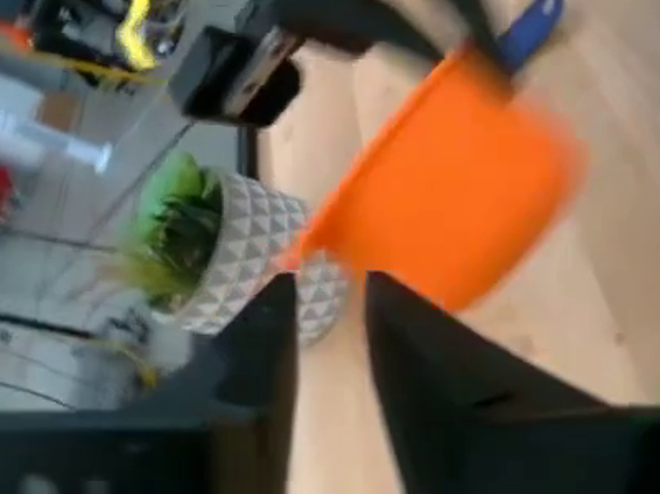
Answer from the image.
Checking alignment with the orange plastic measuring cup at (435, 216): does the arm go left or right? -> I'm going with right.
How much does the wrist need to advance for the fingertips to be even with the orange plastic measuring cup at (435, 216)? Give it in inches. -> It's 1.7 in.
